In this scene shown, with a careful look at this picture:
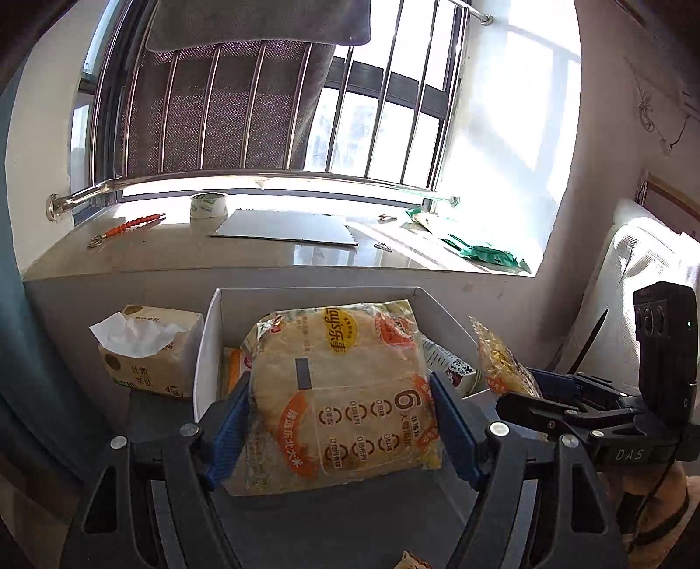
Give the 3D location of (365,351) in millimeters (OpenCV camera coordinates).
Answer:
(8, 20, 108)

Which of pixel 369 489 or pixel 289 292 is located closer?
pixel 369 489

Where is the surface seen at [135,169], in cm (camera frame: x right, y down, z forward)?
(-61.7, -39.5, 53.8)

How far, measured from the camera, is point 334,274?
0.417 m

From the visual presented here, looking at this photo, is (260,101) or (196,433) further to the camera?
(260,101)

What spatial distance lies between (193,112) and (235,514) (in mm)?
866

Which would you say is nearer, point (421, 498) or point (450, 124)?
point (421, 498)

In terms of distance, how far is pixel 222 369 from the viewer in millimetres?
291

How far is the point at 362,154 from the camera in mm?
743

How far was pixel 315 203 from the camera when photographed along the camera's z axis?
0.794 m

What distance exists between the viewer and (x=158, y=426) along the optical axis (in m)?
0.241

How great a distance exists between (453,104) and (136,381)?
3.976 ft

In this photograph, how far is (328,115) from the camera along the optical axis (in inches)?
25.81

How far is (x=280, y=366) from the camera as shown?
10.2 cm

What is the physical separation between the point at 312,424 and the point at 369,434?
0.071 ft

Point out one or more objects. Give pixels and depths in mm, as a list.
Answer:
- white box (210,350): 239 mm

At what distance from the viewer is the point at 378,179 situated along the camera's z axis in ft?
2.603

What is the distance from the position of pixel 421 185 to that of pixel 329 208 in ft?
1.271
